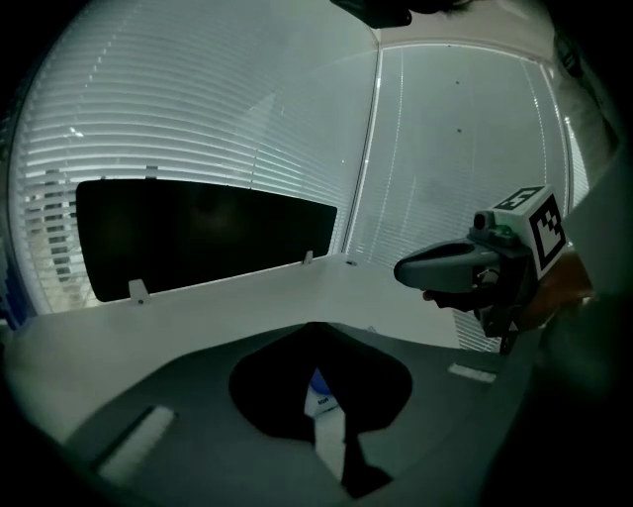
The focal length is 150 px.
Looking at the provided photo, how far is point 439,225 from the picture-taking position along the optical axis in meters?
0.56

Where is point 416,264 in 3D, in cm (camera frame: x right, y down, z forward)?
(8.7, 1.2, 11.6)

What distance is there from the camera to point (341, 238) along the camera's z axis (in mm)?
815

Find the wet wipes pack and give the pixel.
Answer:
(318, 399)

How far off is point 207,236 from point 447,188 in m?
0.90

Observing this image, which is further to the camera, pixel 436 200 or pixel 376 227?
pixel 376 227

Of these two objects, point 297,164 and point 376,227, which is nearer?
point 297,164

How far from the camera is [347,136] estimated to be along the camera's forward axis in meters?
0.56

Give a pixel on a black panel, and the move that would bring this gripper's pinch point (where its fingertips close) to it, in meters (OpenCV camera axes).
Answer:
(199, 239), offset (-0.259, -0.080, 0.162)

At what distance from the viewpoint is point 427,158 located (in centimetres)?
54.1

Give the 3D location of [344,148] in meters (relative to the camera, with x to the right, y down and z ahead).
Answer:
(0.124, -0.458, 0.579)

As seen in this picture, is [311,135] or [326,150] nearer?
[311,135]

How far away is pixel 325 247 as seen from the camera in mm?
671

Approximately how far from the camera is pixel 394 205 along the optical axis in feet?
2.24

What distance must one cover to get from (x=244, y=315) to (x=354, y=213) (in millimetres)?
729

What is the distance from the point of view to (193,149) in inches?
8.24

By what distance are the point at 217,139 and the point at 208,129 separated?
0.095 ft

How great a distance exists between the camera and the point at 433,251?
113 mm

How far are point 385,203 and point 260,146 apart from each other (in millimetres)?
631
